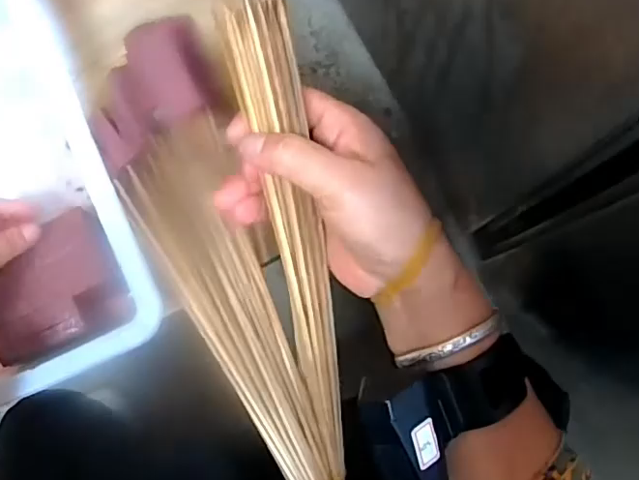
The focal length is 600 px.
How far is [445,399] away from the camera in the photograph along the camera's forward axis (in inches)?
11.05

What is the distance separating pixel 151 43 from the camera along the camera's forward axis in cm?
31.9

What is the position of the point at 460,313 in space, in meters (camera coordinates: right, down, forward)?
(0.070, 0.035, 0.283)

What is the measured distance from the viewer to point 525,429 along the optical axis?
0.287m

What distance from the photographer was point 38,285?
1.396ft

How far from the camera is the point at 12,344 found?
0.415 meters

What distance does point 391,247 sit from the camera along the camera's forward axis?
27.0 cm

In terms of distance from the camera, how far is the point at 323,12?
0.914 meters

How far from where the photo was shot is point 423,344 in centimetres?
29.0

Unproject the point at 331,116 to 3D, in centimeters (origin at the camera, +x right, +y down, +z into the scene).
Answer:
(0.7, -6.1, 29.4)

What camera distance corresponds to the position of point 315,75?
2.945ft
